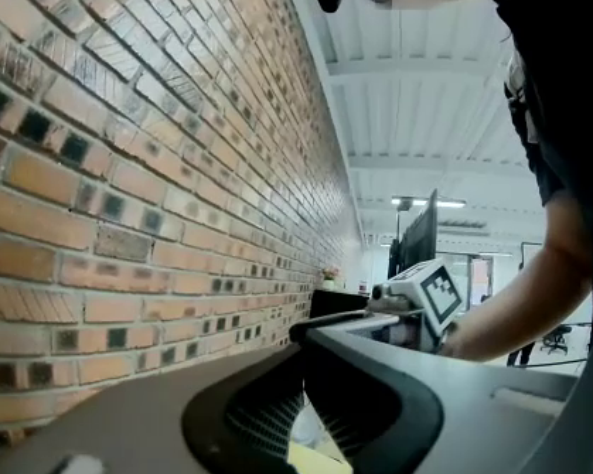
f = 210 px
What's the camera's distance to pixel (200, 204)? The camera is 522mm from pixel (200, 204).
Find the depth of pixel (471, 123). Its depth is about 1695mm.
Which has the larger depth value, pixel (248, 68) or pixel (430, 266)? pixel (248, 68)
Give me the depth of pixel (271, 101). Its depth is about 759mm.
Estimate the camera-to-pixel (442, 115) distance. Roughly 1740mm from the viewpoint.
